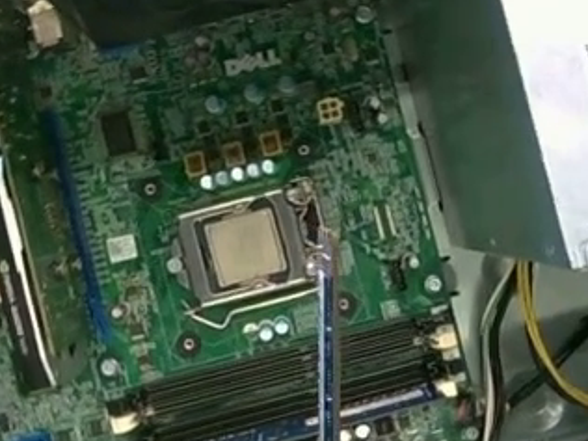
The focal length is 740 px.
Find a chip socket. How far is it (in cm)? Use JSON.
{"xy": [242, 246], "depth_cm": 34.1}
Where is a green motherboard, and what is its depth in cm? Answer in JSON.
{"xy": [114, 213], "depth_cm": 34.7}
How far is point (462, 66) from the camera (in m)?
0.263
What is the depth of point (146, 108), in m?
0.348
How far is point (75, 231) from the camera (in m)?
0.332
